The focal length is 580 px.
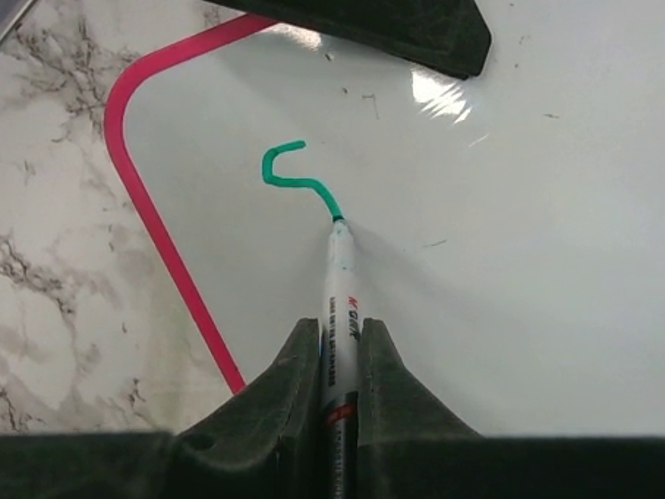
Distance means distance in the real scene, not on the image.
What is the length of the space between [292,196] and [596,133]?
10.3cm

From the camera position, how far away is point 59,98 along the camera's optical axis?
0.412 meters

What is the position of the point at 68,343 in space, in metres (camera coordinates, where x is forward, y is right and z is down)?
(0.367, -0.165, 0.059)

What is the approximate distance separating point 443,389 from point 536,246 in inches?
2.56

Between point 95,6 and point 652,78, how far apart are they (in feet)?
1.263

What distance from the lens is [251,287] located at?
0.677ft

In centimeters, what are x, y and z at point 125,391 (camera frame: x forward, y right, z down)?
(35.1, -12.4, 8.5)

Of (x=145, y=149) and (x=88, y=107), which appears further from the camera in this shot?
(x=88, y=107)

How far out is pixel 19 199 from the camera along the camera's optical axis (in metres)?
0.401

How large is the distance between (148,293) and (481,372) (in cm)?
22.6

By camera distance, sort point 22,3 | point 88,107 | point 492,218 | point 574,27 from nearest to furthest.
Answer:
point 574,27
point 492,218
point 88,107
point 22,3

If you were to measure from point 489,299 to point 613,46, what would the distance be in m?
0.092

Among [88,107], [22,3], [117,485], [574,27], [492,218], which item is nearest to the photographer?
[117,485]

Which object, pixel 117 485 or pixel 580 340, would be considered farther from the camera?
pixel 580 340

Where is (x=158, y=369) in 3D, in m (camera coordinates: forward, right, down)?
(0.349, -0.103, 0.072)

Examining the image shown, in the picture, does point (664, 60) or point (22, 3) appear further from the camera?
point (22, 3)

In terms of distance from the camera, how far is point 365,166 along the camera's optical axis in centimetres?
19.1

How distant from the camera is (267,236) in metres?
0.201

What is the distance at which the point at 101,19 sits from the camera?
0.418 m

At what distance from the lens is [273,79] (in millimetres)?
185

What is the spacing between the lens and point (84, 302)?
0.371m

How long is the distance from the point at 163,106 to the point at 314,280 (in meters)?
0.076

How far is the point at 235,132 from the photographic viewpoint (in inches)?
7.51
